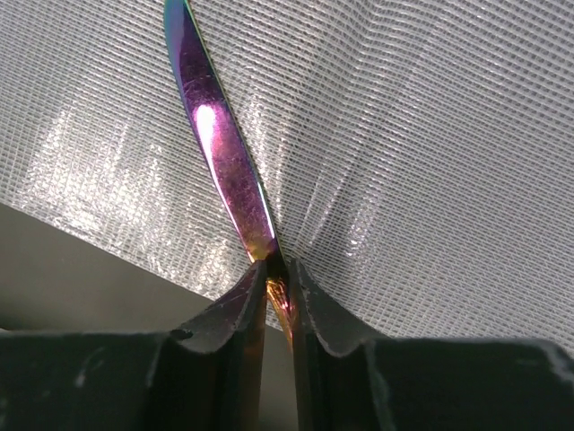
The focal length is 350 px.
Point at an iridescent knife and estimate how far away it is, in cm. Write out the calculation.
Location: (212, 120)
Opposite edges: (213, 176), (251, 161)
Size in the image = sqrt((251 - 213)**2 + (176 - 161)**2) = 41 px
Physical size ~ 1.7 cm
Distance = focal length * physical size / size in the image = 350 * 1.7 / 41 = 14.5 cm
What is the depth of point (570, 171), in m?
0.135
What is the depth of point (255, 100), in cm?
13.9
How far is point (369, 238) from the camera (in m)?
0.147
